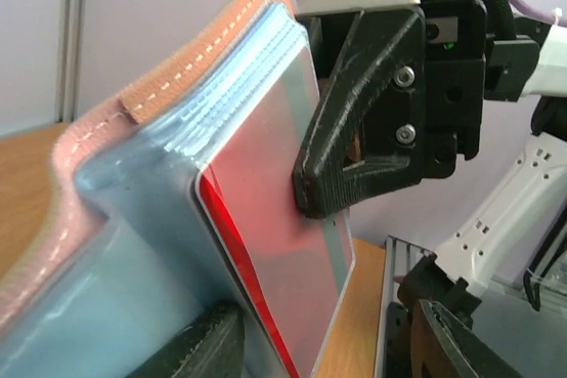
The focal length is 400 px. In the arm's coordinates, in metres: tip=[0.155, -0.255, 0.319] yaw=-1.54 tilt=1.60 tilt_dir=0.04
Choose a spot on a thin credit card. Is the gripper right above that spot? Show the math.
Thin credit card: pixel (292, 260)
Where the gripper would land: (311, 360)
Offset right in the picture ≈ -0.012 m
Offset up in the picture ≈ 0.003 m
Picture right, in the arm's axes = (cos(yaw), sin(yaw)) = (cos(-1.54), sin(-1.54)) = (0.031, -1.000)
Picture up, in the arm's axes = (-sin(yaw), cos(yaw)) = (1.000, 0.031)
Move = offset right * picture right + offset up * picture up = -0.012 * (0.031, -1.000) + 0.003 * (1.000, 0.031) = (0.003, 0.012) m
New position = tip + move = (0.155, -0.255) + (0.003, 0.012) = (0.158, -0.243) m
Length of the move = sqrt(0.003^2 + 0.012^2) = 0.012 m
Lined up (within 0.02 m)? 0.012 < 0.02, so yes
